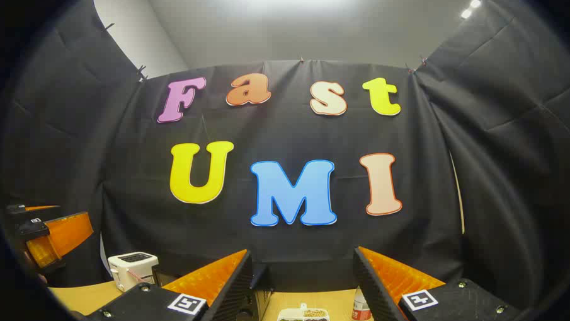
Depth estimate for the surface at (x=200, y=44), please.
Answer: 2.034 m
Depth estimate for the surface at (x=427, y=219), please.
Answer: 0.678 m
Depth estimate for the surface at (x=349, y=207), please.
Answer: 0.729 m
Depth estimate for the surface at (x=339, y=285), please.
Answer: 0.641 m
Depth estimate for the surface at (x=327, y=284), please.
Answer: 0.647 m
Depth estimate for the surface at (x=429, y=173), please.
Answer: 0.740 m
